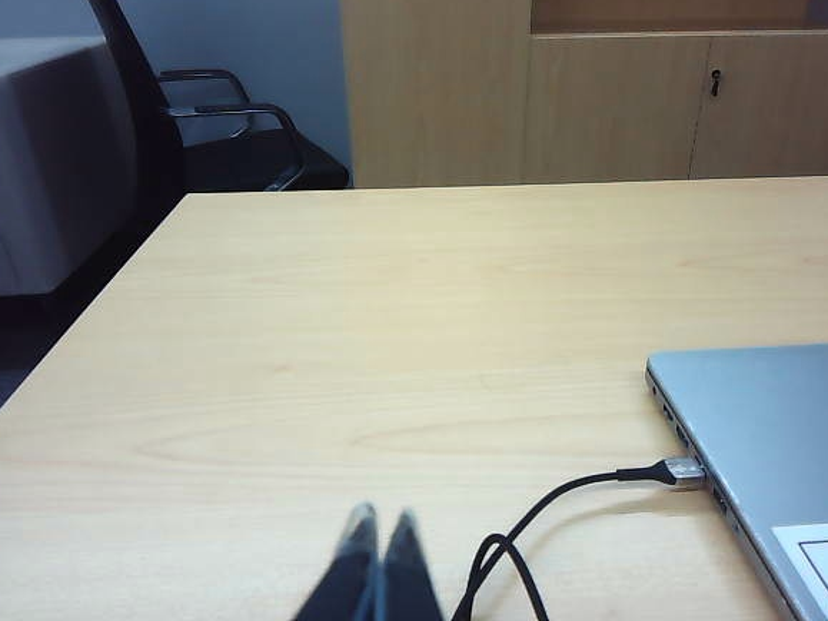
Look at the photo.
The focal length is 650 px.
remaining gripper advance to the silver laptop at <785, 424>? 0.19m
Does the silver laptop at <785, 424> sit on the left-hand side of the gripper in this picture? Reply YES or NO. NO
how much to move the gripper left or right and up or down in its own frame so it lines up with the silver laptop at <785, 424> right 0.18m, down 0.14m
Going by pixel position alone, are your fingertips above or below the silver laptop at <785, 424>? below
